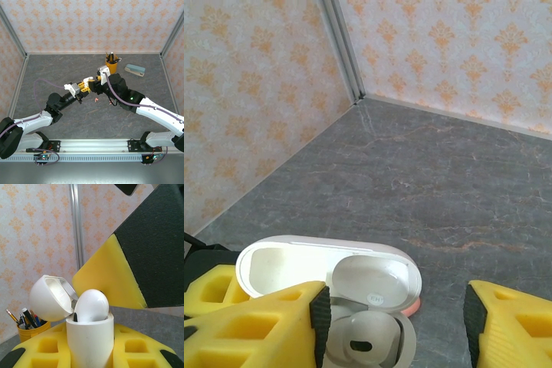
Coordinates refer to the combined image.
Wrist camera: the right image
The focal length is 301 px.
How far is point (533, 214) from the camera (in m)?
0.45
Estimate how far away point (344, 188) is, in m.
0.58
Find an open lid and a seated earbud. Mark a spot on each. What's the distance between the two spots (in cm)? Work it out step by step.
Open lid: pixel (370, 280), depth ≈ 10.5 cm
Seated earbud: pixel (362, 341), depth ≈ 9.9 cm
Gap across the image ≈ 1.9 cm
Depth gap = 10.5 − 9.9 = 0.6 cm
Total distance = √(gap across the image² + depth gap²) = √(1.9² + 0.6²) = 2.0 cm
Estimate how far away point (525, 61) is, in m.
0.53
